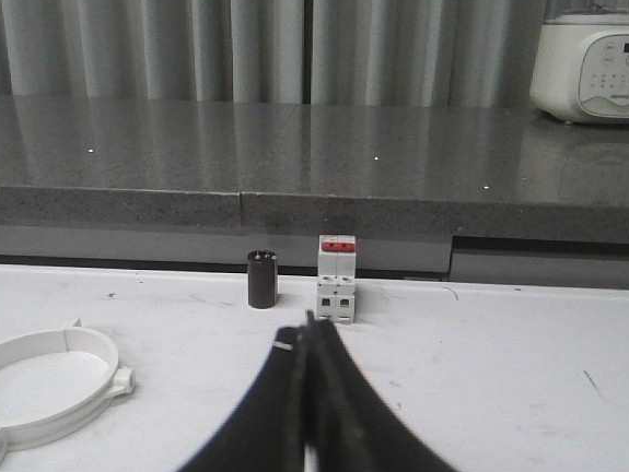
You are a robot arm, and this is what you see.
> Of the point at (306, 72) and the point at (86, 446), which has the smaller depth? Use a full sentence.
Of the point at (306, 72) and the point at (86, 446), the shallower in depth is the point at (86, 446).
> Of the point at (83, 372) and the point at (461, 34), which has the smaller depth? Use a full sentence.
Of the point at (83, 372) and the point at (461, 34), the shallower in depth is the point at (83, 372).
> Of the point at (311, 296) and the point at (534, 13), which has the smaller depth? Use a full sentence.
Of the point at (311, 296) and the point at (534, 13), the shallower in depth is the point at (311, 296).
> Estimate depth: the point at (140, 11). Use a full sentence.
By my estimate, the point at (140, 11) is 1114 mm from the camera.
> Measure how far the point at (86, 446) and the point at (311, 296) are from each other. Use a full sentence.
The 3D distance between the point at (86, 446) and the point at (311, 296) comes to 256 mm.
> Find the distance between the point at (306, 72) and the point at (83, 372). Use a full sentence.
The point at (83, 372) lies at a distance from the point at (306, 72) of about 876 mm.
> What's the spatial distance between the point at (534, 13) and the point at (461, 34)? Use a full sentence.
The vector from the point at (534, 13) to the point at (461, 34) has a length of 144 mm.
